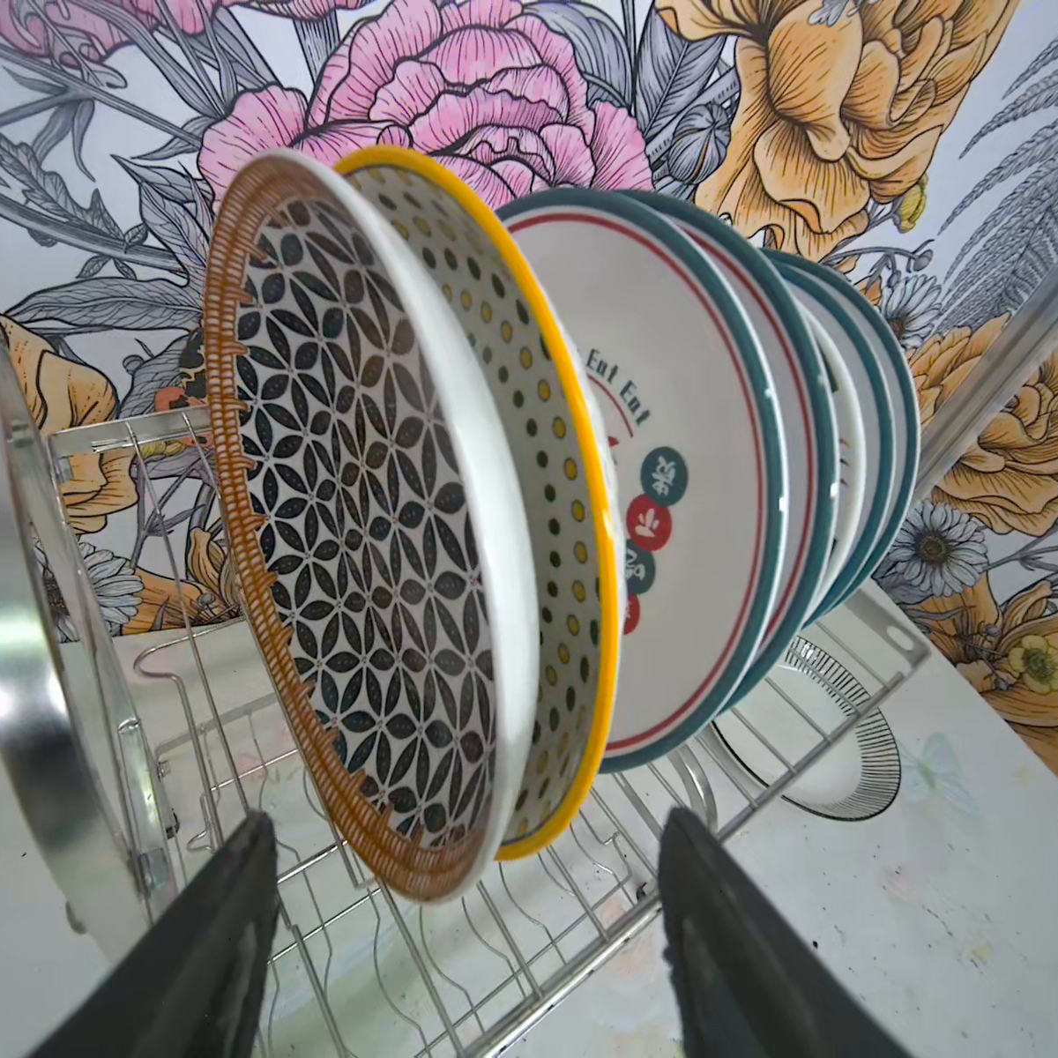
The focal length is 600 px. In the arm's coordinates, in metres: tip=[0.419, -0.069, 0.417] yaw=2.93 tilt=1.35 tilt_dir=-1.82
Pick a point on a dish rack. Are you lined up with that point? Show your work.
Dish rack: at (390, 975)
Spot straight below the gripper: below the image
Gap right in the image: about 0.018 m
Gap up in the image: about 0.087 m
Image right, in the arm's axes = (cos(yaw), sin(yaw)) = (cos(2.93), sin(2.93)) = (-0.978, 0.210)
Image up, in the arm's axes = (-sin(yaw), cos(yaw)) = (-0.210, -0.978)
Move = gap right * image right + gap up * image up = 0.018 * (-0.978, 0.210) + 0.087 * (-0.210, -0.978) = (-0.036, -0.081) m
New position = tip + move = (0.419, -0.069) + (-0.036, -0.081) = (0.383, -0.150) m
Distance to move = sqrt((-0.036)^2 + (-0.081)^2) = 0.089 m
Lined up (within 0.02 m)? 0.089 >= 0.02, so no
